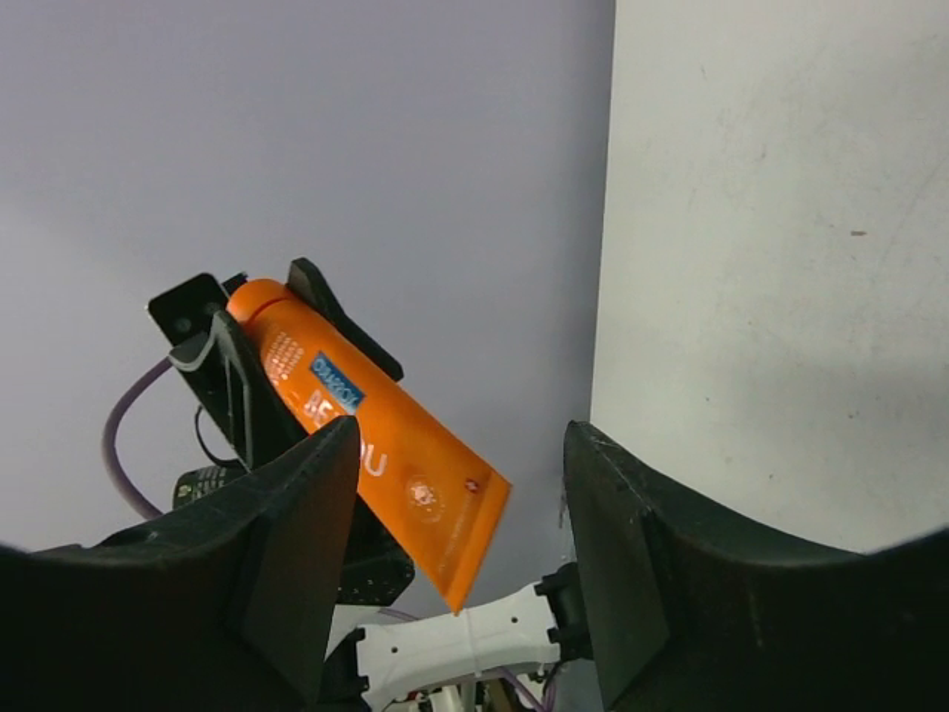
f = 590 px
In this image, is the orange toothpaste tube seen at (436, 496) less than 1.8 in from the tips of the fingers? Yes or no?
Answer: yes
